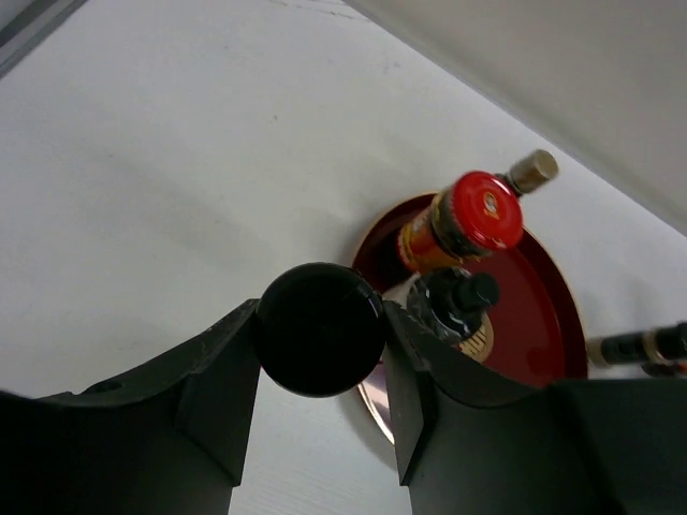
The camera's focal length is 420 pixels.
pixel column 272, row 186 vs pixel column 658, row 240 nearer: pixel column 272, row 186
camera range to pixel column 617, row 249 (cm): 59.1
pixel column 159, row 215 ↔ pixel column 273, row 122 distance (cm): 15.5
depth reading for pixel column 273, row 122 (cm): 43.4
